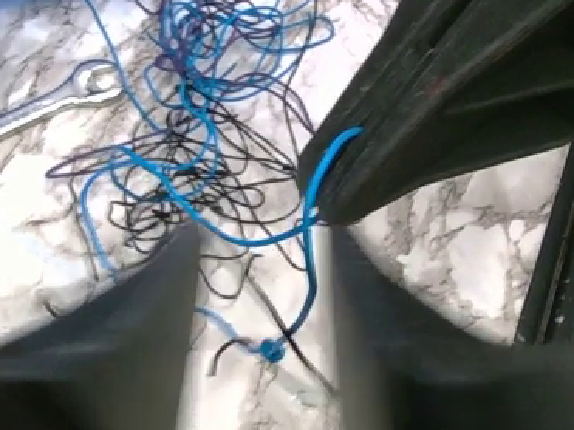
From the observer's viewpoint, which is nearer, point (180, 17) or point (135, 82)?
point (135, 82)

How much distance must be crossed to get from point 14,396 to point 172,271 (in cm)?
6.3

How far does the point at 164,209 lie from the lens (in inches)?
12.43

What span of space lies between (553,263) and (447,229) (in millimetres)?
69

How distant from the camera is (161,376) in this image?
0.096m

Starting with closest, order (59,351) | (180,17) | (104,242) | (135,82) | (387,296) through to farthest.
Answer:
(59,351) < (387,296) < (104,242) < (135,82) < (180,17)

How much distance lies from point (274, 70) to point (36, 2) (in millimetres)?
147

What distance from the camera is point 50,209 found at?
30.1cm

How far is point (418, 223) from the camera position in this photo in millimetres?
350

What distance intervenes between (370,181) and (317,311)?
0.177 m

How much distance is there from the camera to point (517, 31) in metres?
0.124

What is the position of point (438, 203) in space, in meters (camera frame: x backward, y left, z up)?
(-0.359, -0.090, 0.007)

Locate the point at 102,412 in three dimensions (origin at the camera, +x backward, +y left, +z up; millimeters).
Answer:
(-67, 20, -21)

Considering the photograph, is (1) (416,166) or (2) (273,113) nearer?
(1) (416,166)

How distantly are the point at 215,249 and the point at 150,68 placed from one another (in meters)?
0.118

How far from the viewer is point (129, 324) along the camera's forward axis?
8.6 cm

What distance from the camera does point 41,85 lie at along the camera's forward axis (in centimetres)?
32.9

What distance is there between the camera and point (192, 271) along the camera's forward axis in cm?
12.4

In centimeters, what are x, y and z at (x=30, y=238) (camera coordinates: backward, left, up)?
(-29.3, 12.3, -1.1)

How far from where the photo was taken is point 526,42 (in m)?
0.144

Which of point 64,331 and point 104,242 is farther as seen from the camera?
point 104,242

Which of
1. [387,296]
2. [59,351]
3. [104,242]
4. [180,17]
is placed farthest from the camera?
[180,17]
